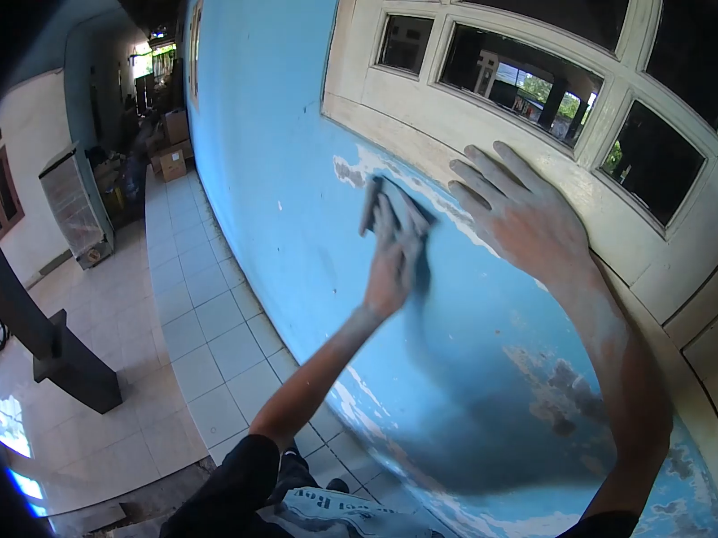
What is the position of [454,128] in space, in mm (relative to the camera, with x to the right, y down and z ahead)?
(98, -151, 254)

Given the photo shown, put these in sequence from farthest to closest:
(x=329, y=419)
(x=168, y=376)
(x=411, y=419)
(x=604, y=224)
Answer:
(x=168, y=376) → (x=329, y=419) → (x=411, y=419) → (x=604, y=224)

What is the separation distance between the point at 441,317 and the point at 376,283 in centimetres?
11.4

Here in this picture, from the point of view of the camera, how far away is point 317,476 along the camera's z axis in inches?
42.58

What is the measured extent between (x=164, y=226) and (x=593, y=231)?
3.149 meters

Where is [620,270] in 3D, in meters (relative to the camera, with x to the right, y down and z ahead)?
(0.230, 0.000, 0.162)

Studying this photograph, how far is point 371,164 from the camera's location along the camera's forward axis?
0.385 metres

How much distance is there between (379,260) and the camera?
367 mm

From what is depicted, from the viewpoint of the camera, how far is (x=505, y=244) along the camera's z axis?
0.219m

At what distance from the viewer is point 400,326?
496mm

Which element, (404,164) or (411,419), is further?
(411,419)

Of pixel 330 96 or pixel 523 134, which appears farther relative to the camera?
pixel 330 96

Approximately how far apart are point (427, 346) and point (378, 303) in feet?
0.481

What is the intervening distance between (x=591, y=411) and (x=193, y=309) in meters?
2.088

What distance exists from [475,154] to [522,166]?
0.168 ft

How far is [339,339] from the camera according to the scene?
0.363 meters

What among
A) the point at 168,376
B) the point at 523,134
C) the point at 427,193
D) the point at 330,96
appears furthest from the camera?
the point at 168,376

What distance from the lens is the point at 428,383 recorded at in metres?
0.486

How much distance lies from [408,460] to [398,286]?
80.7 cm

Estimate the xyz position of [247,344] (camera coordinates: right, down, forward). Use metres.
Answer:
(-0.717, 0.473, 1.604)

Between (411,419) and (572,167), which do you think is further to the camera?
(411,419)

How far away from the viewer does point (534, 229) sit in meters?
0.195

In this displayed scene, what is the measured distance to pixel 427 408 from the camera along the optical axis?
21.04 inches
